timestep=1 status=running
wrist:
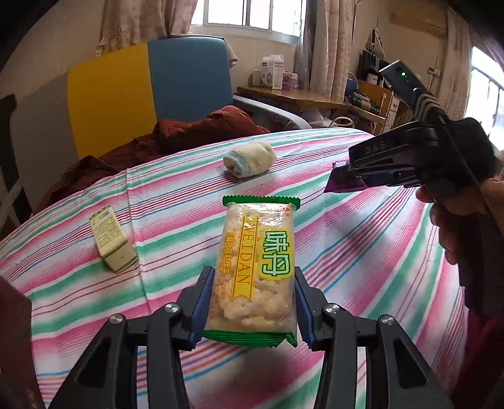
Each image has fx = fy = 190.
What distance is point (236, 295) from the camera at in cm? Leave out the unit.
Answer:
9.6
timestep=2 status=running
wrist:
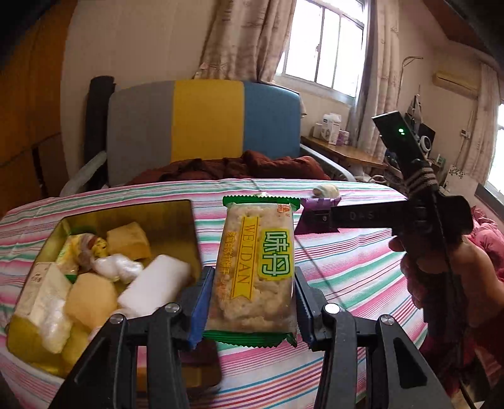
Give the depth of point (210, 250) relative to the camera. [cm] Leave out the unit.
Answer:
29.3
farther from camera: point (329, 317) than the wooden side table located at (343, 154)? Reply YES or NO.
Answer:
NO.
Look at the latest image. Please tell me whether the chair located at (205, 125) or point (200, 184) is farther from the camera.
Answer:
chair located at (205, 125)
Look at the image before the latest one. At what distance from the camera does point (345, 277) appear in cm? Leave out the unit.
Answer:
16.2
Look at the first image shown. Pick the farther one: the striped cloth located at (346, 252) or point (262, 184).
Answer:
point (262, 184)
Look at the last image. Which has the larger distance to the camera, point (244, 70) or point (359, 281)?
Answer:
point (244, 70)
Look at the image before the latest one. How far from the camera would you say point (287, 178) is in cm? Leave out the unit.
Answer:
27.9
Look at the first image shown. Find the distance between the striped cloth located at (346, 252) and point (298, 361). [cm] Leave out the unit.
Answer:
12.3
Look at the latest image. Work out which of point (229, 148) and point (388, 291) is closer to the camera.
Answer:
point (388, 291)
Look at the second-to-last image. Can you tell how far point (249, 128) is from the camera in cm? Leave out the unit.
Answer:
41.0
